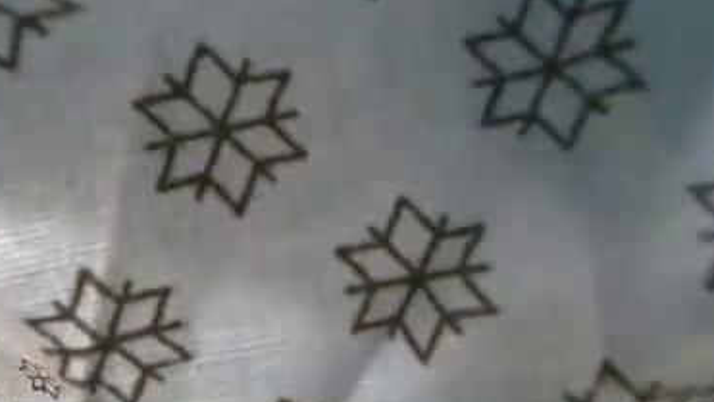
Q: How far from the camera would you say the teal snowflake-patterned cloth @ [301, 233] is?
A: About 55 millimeters
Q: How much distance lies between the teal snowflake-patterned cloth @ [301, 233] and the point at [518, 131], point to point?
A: About 20 millimeters
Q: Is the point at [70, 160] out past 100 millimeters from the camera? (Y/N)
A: N
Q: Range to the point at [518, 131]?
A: About 55 millimeters
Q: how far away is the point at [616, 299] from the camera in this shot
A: About 54 millimeters
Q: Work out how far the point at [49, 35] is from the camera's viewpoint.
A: About 50 millimeters
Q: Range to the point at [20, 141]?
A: About 51 millimeters
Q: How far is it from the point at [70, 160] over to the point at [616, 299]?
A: About 48 millimeters
